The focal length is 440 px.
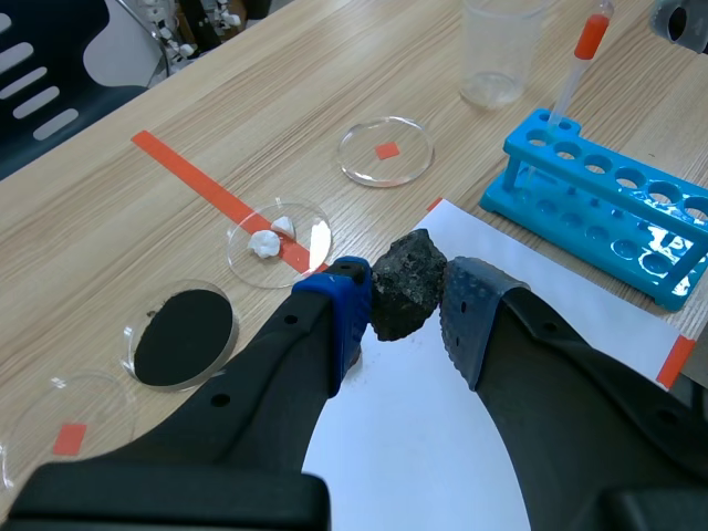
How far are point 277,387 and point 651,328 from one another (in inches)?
11.78

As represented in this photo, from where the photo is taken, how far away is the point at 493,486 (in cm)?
25.0

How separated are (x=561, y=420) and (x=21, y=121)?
1.10 meters

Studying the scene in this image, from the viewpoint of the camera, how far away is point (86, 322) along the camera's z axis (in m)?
0.34

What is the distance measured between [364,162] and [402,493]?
0.28 metres

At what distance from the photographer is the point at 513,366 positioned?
103 millimetres

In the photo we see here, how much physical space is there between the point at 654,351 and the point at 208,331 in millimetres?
305

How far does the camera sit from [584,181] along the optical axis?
279 mm

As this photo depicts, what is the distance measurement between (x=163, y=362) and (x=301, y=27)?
17.47 inches

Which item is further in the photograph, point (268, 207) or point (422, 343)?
point (268, 207)

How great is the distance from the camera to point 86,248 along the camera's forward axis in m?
0.38

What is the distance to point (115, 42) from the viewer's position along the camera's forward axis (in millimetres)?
1412

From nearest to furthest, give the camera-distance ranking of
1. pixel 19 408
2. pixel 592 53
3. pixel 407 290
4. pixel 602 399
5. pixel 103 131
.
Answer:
pixel 602 399
pixel 407 290
pixel 592 53
pixel 19 408
pixel 103 131

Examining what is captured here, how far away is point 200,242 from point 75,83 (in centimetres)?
79.7

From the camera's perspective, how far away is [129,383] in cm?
30.5

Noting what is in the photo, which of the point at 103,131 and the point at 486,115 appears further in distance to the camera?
the point at 103,131

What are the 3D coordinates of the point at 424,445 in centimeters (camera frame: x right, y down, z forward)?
(4.1, 10.6, 26.6)

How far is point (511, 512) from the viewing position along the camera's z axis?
0.24 m

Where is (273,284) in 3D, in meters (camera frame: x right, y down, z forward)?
(-0.065, 0.009, 0.337)

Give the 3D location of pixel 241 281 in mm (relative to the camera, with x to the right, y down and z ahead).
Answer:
(-91, 6, 342)

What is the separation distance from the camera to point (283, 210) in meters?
0.38

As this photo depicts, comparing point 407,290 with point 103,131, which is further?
point 103,131

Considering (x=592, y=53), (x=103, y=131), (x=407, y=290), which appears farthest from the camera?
(x=103, y=131)
